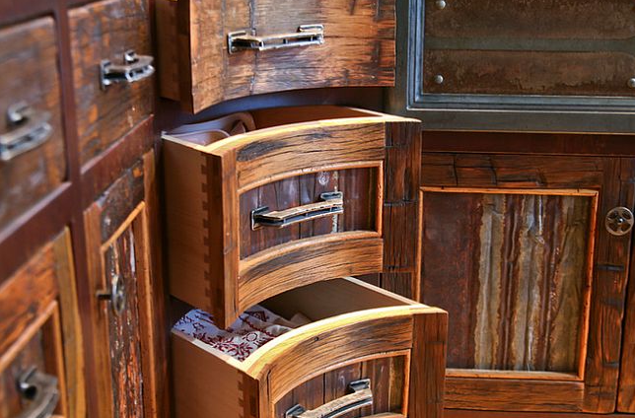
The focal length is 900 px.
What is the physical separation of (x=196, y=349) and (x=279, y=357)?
0.13 meters

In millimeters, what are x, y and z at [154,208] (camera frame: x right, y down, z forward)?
(-212, 0, 1177)

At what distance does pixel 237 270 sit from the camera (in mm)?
1178

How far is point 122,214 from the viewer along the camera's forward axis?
1034mm

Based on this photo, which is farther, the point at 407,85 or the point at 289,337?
the point at 407,85

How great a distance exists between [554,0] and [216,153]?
26.8 inches

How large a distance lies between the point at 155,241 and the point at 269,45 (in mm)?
307

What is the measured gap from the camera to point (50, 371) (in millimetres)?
822

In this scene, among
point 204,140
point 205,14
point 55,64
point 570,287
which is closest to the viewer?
point 55,64

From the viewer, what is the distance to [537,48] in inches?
58.4

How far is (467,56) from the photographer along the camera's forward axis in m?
1.50

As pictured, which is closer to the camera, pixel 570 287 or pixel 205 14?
pixel 205 14

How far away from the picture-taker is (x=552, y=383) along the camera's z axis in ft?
5.29

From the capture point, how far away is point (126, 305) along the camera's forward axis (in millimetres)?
1091

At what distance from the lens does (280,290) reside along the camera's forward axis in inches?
50.9

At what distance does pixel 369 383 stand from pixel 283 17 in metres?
0.55

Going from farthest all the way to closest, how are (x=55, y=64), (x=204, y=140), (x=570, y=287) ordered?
(x=570, y=287), (x=204, y=140), (x=55, y=64)

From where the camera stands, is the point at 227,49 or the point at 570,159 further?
the point at 570,159

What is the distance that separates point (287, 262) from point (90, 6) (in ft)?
1.65

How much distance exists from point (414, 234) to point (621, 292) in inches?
17.1

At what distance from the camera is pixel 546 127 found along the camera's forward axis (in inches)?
59.1

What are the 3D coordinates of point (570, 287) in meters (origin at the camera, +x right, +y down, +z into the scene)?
(0.45, 0.14, 1.59)

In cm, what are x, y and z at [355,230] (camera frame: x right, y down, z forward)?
(6, 3, 138)
